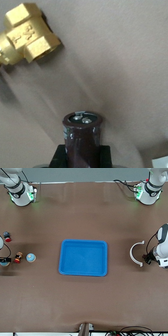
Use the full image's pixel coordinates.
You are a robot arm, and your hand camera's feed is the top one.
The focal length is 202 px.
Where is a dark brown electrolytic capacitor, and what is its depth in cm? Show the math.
Location: (82, 154)
Edges: (67, 155), (99, 155)
Size in the image = 99 - 67 = 32 px
Physical size ≈ 2.3 cm
Depth = focal length × physical size / size in the image = 202 × 2.3 / 32 = 14.5 cm
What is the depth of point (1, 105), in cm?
17.4
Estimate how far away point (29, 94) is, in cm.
16.8
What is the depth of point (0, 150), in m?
0.187
